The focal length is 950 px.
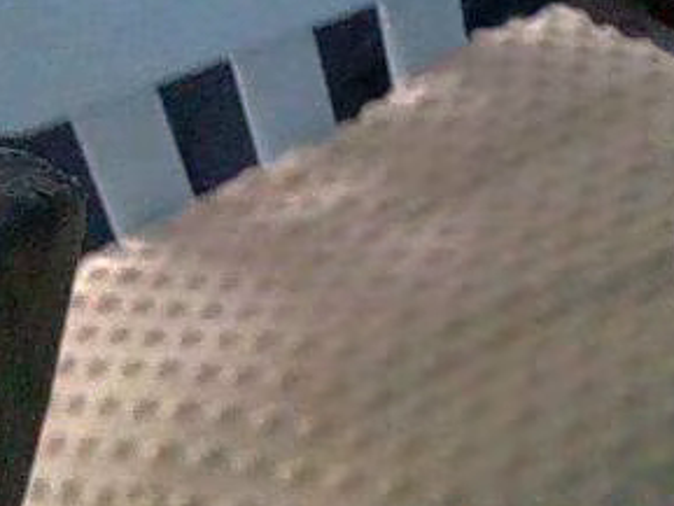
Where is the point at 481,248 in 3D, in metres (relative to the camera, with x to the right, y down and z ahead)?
(0.063, -0.002, 0.420)

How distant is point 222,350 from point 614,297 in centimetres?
16.3

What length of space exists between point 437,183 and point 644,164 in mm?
98

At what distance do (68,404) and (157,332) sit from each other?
4.8 centimetres

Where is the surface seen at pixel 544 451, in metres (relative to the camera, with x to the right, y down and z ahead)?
(0.075, 0.071, 0.355)

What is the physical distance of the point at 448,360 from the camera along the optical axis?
0.381 m

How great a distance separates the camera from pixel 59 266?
0.094 metres

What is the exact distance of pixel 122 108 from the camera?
470mm

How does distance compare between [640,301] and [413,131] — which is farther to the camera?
[413,131]

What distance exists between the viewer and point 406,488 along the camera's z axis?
0.347m

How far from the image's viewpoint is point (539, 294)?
1.309 ft

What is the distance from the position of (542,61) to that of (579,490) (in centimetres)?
24.6

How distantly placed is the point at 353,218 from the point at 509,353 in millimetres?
108

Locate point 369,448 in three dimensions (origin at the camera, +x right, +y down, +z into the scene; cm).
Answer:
(1.2, 7.1, 35.8)

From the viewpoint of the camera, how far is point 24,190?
0.088 m

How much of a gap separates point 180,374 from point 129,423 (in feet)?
0.093

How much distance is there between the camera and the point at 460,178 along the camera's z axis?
0.455m

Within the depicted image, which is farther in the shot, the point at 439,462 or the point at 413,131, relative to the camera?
the point at 413,131

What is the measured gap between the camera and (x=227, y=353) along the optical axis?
0.402 meters

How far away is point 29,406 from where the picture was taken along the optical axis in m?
0.087
